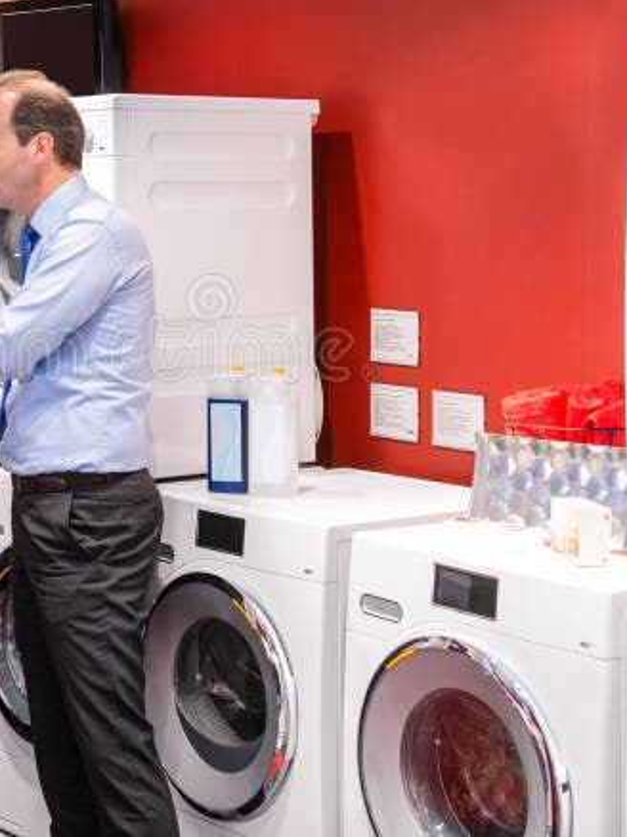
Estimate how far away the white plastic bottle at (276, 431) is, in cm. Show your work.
Edges: (275, 367), (274, 495)
Real span ≈ 28.5 cm
Span in the image = sqrt((275 - 274)^2 + (495 - 367)^2) = 128 px
Focal length ≈ 1670 px
Distance = focal length * real span / span in the image = 1670 * 28.5 / 128 = 371.8 cm
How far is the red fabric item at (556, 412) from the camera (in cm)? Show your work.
Edges: (501, 412), (625, 412)
Real span ≈ 25.4 cm
Span in the image = 625 - 501 = 124 px
Distance = focal length * real span / span in the image = 1670 * 25.4 / 124 = 342.1 cm
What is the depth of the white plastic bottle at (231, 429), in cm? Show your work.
Edges: (229, 368), (228, 493)
Real span ≈ 28.0 cm
Span in the image = sqrt((229 - 228)^2 + (493 - 368)^2) = 125 px
Distance = focal length * real span / span in the image = 1670 * 28.0 / 125 = 374.1 cm
